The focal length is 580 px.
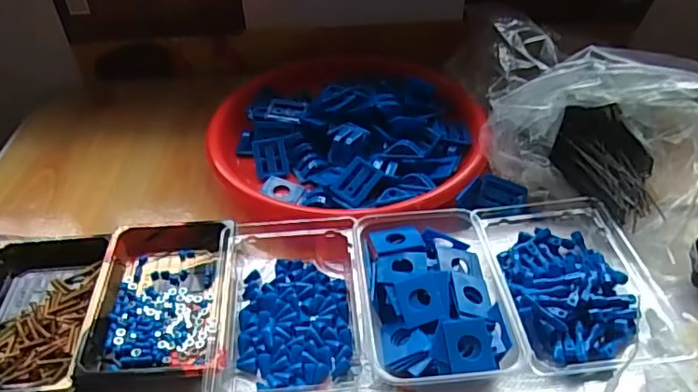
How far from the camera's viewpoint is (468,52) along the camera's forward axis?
28.12 inches

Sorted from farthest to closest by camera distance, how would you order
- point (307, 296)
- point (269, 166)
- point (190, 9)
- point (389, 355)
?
point (190, 9), point (269, 166), point (307, 296), point (389, 355)

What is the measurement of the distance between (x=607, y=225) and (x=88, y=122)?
60.2 cm

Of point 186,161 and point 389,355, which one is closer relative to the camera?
point 389,355

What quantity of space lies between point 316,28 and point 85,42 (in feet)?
1.020

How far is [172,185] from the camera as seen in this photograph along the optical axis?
2.033ft

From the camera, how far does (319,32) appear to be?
80.1 cm

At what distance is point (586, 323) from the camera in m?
0.447

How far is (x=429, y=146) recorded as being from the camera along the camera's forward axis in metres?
0.607

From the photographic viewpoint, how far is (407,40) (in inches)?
32.00

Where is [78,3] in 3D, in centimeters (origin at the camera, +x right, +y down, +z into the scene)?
(-34.8, -24.8, 74.1)

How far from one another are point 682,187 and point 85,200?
59.4 centimetres

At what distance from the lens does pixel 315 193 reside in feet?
1.891

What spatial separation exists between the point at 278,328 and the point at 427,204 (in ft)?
0.583

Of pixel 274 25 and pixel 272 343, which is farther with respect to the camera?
pixel 274 25

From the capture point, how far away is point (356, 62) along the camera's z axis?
81.1 centimetres

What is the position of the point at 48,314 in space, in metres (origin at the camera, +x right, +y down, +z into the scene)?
(-0.251, 0.098, 0.480)

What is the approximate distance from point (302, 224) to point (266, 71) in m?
0.316

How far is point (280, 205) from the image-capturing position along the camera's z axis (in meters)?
0.554

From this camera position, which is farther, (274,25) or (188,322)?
(274,25)

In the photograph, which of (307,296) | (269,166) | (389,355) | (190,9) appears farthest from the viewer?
(190,9)

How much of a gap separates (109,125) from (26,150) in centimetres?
9.6

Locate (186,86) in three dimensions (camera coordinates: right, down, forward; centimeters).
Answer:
(-22.0, -14.8, 77.8)
